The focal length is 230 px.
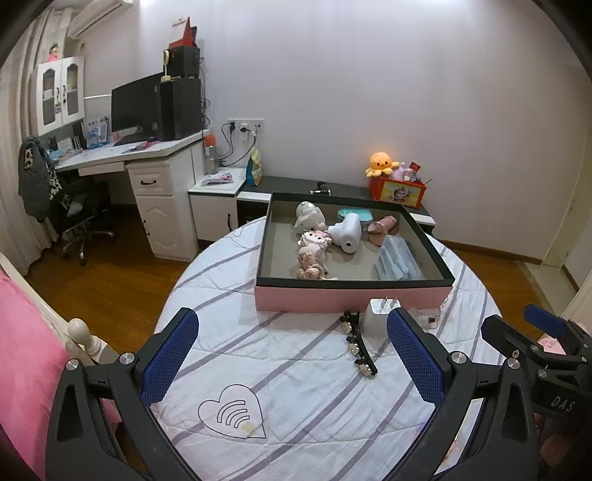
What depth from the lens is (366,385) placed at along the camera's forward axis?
20.5 cm

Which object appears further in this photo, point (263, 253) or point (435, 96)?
point (435, 96)

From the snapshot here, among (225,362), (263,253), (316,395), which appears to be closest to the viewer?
(316,395)

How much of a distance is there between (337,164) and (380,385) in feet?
4.59

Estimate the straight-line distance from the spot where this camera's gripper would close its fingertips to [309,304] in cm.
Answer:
15.4

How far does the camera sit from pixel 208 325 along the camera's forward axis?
0.26 m

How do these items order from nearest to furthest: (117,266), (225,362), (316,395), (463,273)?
(316,395) < (225,362) < (463,273) < (117,266)

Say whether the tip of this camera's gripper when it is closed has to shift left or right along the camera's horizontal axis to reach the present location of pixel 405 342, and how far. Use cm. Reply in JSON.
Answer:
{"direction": "right", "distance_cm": 5.1}

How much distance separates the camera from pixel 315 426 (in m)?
0.17

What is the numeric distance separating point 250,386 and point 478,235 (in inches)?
86.94

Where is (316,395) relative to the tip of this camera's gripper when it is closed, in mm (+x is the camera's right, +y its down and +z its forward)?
(27, 122, 66)

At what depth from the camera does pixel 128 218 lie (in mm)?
1724

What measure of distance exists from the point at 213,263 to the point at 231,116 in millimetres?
1297

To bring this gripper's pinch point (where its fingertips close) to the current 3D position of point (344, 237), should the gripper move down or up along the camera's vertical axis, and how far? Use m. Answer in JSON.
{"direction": "up", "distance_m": 0.045}

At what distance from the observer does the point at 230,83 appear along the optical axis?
1.15 metres

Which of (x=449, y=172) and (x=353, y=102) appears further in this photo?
(x=449, y=172)

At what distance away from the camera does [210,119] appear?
1302 mm

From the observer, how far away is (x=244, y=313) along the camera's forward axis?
27.8 cm

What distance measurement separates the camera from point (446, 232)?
5.169ft

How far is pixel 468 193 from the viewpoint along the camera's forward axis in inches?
53.05

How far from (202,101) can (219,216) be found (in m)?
0.80

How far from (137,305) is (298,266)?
1154 mm

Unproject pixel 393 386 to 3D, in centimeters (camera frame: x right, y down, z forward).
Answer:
(11.6, 16.2, 20.1)

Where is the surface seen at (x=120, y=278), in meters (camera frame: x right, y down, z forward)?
(-1.106, 0.231, 1.168)

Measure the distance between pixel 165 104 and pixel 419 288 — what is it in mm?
1372

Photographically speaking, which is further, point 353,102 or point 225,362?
point 353,102

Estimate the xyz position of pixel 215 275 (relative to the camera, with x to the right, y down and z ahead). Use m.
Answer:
(-0.111, 0.048, 0.327)
